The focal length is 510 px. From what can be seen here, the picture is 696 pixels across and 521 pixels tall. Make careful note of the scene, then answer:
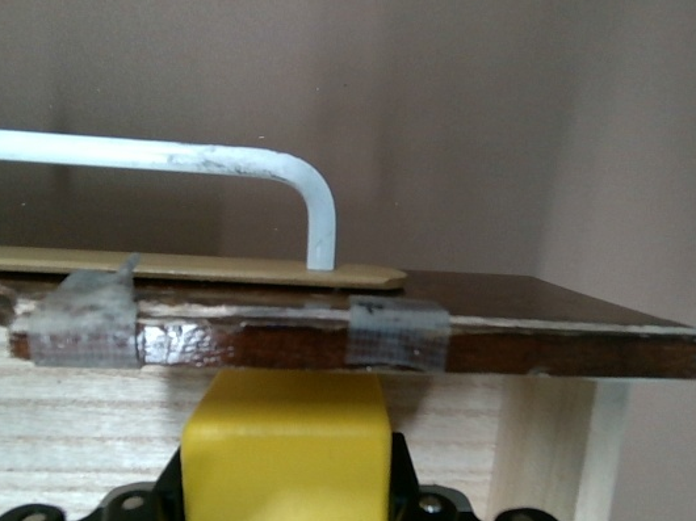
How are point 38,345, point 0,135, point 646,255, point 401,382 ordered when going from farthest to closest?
point 646,255
point 401,382
point 0,135
point 38,345

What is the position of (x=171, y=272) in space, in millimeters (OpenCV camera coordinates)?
(-42, 3, 118)

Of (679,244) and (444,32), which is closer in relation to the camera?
(444,32)

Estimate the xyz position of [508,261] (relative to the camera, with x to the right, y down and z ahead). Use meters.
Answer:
(0.092, 0.001, 0.294)

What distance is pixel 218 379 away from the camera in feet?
0.461

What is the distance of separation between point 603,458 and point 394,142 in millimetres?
187

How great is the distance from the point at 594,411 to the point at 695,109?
9.26 inches

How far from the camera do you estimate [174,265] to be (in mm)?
125

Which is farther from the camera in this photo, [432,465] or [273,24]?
[273,24]

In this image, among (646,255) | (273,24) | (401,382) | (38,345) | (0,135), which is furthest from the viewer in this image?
(646,255)

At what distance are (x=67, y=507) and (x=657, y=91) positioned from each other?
1.121 ft

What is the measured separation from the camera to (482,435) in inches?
7.21

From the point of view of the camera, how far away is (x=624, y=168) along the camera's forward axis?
289 millimetres

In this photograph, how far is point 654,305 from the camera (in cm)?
30.7

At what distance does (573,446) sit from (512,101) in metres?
0.195

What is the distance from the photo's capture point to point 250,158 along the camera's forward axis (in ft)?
0.415

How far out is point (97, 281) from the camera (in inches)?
4.30

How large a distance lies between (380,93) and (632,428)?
0.259 meters

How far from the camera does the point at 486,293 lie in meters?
0.144

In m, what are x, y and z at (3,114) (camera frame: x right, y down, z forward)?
(-0.175, -0.074, 0.253)

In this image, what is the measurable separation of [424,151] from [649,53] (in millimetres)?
131

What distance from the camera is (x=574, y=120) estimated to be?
28.1 cm

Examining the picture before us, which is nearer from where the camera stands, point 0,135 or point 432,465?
point 0,135
